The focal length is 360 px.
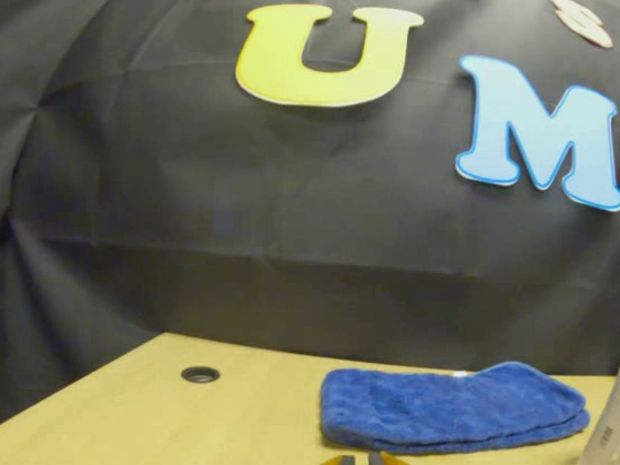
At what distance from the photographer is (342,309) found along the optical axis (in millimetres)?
588

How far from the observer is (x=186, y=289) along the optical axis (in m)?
0.607

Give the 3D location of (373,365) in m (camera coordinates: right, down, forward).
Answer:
(0.108, 0.261, 0.568)

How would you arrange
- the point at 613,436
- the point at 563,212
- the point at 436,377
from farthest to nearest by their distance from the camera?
the point at 563,212 > the point at 436,377 > the point at 613,436

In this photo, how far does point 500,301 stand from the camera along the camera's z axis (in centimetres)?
55.7

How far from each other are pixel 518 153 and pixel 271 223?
473 mm

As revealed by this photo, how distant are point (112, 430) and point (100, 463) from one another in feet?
0.211

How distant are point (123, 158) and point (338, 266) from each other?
0.468 m

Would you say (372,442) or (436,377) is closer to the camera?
(372,442)

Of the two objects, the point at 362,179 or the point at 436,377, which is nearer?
the point at 436,377

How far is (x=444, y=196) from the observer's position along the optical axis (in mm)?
580

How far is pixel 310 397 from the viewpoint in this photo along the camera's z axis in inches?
16.75

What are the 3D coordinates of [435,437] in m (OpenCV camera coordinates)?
(0.126, 0.235, 0.288)

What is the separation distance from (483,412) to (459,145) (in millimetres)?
498

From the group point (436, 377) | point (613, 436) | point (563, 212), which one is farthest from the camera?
point (563, 212)

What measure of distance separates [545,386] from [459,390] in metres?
0.148

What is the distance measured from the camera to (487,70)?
59.5cm

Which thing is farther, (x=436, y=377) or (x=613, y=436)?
(x=436, y=377)

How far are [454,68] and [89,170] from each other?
2.423ft

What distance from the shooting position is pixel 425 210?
0.580 metres

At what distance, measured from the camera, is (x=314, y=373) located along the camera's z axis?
1.687ft

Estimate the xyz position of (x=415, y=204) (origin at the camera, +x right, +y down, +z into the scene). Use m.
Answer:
(0.175, -0.058, 0.582)

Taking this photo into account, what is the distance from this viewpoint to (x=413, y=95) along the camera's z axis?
60.4 cm
